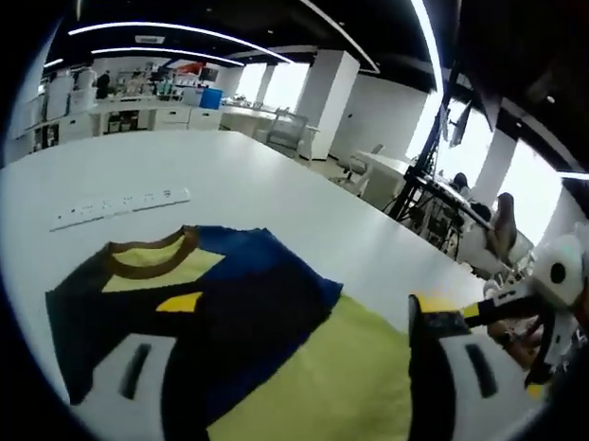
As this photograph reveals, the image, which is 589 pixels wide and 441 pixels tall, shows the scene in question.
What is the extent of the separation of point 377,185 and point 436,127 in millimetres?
2153

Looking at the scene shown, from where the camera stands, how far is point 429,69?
2301 mm

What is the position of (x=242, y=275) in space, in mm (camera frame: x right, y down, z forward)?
(-57, 61, 210)

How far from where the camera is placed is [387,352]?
0.171 m

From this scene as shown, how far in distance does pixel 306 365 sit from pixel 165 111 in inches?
89.69

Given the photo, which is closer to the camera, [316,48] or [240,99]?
[316,48]

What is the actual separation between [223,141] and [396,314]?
2.437 feet

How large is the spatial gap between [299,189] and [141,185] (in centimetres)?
35.7

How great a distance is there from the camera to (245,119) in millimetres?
2654

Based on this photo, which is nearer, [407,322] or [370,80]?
[407,322]

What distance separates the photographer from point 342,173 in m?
3.788

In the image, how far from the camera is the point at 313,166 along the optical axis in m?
3.694

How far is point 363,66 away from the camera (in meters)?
3.359

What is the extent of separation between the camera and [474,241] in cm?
129.2

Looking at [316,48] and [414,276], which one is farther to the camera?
[316,48]

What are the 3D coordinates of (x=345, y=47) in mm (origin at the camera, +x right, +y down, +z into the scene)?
(950, -3442, 2779)

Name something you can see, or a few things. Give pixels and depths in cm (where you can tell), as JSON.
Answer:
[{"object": "white power strip", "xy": [116, 205]}, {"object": "brown collar", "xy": [145, 264], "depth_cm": 17.1}]

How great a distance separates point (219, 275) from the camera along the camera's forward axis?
200mm
